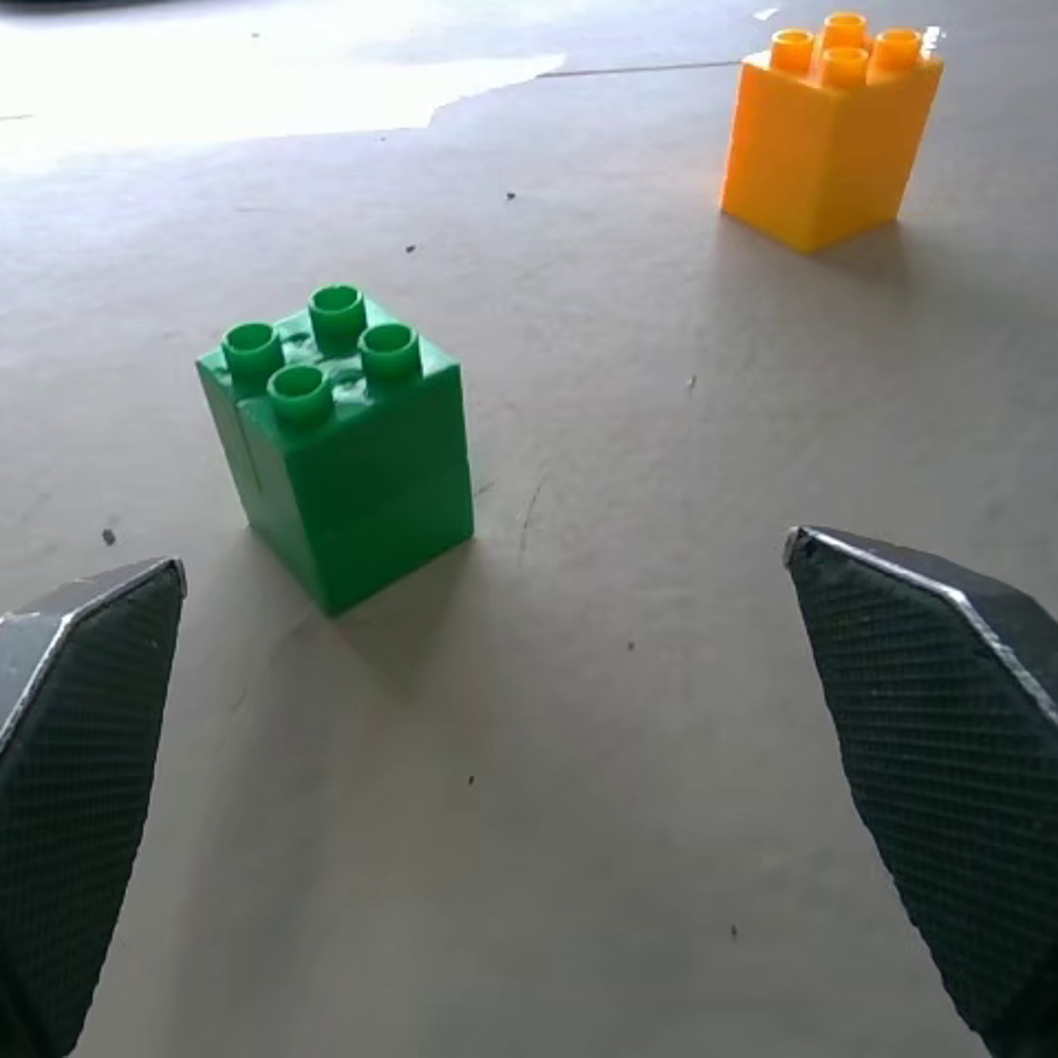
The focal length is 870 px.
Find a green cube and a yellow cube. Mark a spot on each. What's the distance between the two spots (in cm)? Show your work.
Green cube: pixel (338, 408), depth ≈ 13.0 cm
Yellow cube: pixel (834, 109), depth ≈ 19.5 cm
Difference across the image ≈ 13.2 cm
Depth difference = 19.5 − 13.0 = 6.5 cm
Total distance = √(difference across the image² + depth difference²) = √(13.2² + 6.5²) = 14.7 cm
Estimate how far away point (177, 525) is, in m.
0.159
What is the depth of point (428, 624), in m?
0.143
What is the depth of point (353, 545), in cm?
14.2
